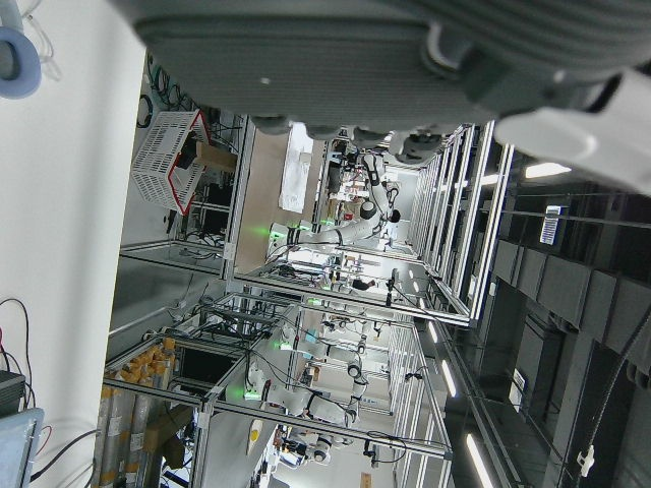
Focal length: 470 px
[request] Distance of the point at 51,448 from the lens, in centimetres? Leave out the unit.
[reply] 98.3
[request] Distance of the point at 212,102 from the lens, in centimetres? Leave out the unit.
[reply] 11.4
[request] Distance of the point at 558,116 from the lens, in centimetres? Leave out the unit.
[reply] 9.1
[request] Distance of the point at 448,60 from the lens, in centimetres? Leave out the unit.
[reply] 8.6
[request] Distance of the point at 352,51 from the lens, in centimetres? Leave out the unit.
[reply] 8.8
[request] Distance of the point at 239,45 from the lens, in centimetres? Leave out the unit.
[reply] 9.0
